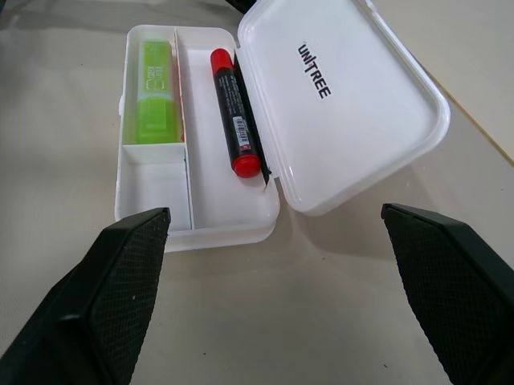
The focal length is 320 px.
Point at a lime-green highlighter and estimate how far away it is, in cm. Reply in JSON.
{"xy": [157, 111], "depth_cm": 19.5}
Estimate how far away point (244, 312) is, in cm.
14.9
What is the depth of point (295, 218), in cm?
18.8
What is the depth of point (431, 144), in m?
0.123
